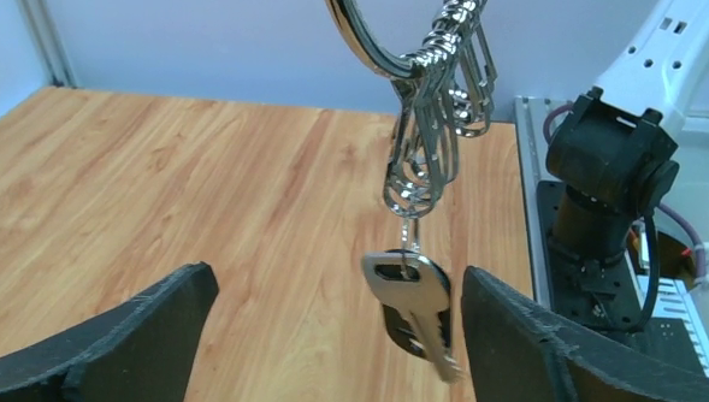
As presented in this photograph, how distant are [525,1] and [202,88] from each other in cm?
48.9

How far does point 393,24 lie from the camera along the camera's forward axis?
0.721 meters

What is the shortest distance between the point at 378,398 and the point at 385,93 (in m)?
0.509

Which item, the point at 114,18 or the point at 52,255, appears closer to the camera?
the point at 52,255

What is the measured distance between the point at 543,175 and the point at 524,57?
205 mm

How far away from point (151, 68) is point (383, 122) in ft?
1.293

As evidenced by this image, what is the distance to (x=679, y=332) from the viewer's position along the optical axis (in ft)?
1.378

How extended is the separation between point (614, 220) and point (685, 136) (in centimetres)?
31.3

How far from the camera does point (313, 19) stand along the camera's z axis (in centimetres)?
73.3

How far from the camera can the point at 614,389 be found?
70mm

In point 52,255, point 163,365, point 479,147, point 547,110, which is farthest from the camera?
point 547,110

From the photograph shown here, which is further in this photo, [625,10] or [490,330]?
[625,10]

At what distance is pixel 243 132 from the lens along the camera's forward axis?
67.7 cm

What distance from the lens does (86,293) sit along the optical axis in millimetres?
458

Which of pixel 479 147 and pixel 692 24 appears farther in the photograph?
pixel 479 147

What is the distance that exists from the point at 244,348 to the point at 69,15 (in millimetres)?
650

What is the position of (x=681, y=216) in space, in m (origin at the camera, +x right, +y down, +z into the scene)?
(0.336, 0.016, 0.543)

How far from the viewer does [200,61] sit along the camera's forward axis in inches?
31.47

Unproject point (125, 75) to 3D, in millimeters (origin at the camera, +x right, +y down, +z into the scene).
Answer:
(-371, -204, 833)

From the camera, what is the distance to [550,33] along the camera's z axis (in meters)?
0.700

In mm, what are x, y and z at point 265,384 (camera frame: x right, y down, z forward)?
(-68, 139, 387)

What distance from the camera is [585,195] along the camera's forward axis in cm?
45.3

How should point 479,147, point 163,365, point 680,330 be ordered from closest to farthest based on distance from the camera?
point 163,365 < point 680,330 < point 479,147
